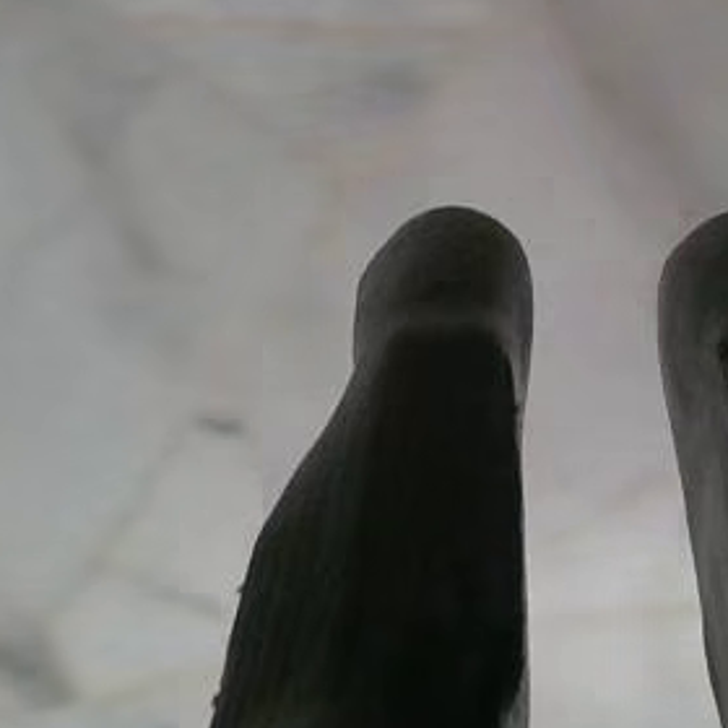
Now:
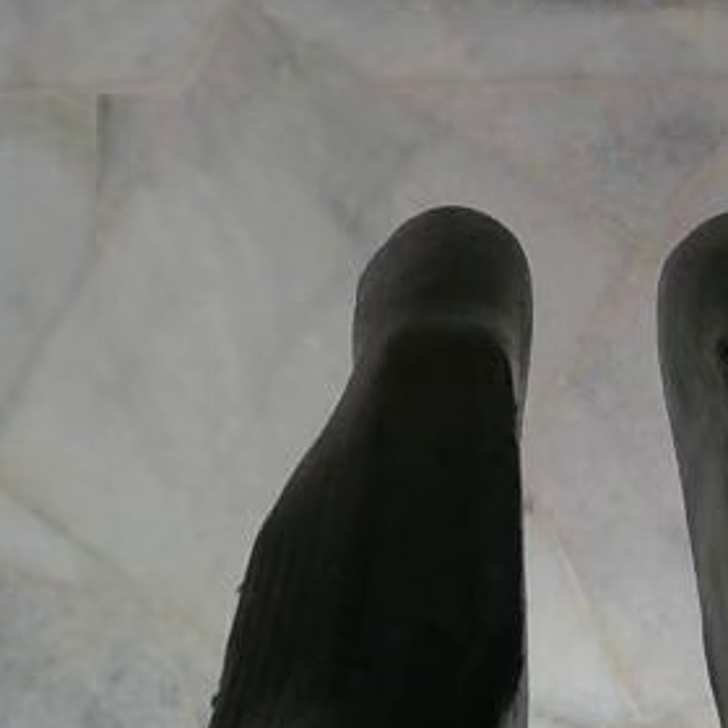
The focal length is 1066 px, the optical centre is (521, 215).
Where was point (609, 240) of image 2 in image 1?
[322, 180]
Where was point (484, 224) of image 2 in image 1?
on the gripper
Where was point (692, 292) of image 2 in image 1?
on the gripper
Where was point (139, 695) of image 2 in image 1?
out of view
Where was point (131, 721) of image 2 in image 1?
out of view
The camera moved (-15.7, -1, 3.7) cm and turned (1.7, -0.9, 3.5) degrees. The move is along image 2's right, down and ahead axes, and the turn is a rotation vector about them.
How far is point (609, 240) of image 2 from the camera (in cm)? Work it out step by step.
Match in image 1: (322, 180)
Lens distortion: small
Corrected for the turn = (322, 180) rotated by (-1.7, 0.9, -3.5) degrees = (339, 223)
Disparity in x = 339 − 609 = -270 px
Pixels from centre = 339 − 521 = -182 px
Depth = (focal length × move right − pixels from centre × move ahead) ÷ disparity = (1066 × (-15.7) − (-182) × 3.7) ÷ (-270) = (-16736.2 − (-673.4)) ÷ (-270) = -16062.8 ÷ (-270) = 59.5 cm
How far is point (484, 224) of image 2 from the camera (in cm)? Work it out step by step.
Match in image 1: it moves with the camera, so can't triangulate
Depth ≈ 9.8 cm
